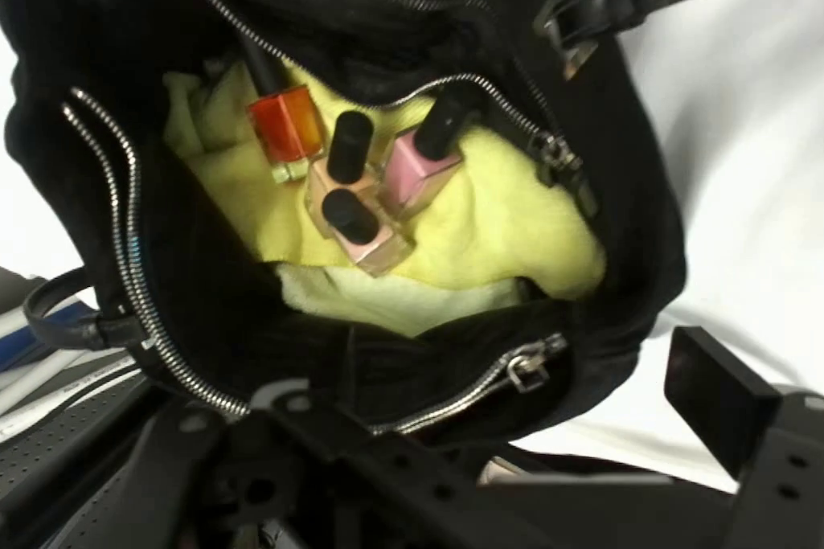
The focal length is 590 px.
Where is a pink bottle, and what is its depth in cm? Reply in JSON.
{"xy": [425, 156], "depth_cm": 26.8}
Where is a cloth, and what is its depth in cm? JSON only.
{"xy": [500, 230], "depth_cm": 30.0}
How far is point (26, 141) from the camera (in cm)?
21.7
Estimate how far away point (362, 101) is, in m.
0.272
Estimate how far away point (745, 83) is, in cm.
26.7
